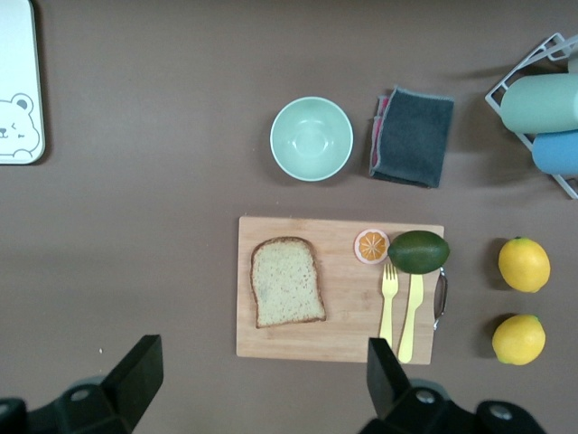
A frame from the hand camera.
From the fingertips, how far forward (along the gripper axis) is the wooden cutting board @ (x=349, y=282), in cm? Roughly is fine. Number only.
40

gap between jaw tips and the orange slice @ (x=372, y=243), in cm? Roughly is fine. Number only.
42

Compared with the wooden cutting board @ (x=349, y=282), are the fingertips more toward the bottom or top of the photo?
bottom

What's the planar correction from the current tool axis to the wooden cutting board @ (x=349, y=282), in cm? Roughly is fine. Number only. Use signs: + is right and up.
(+11, -9)

